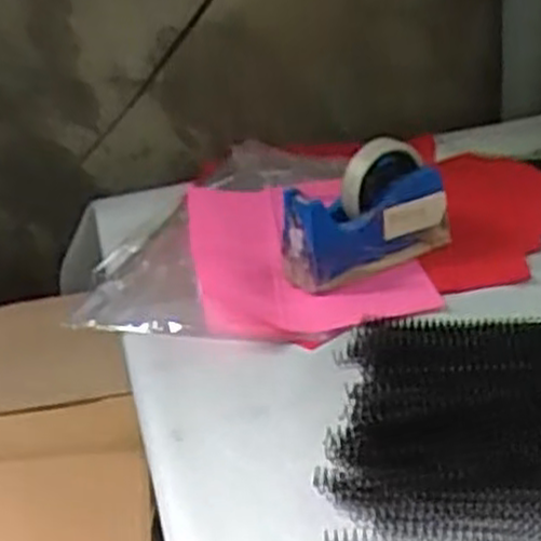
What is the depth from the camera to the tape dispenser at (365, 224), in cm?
78.3
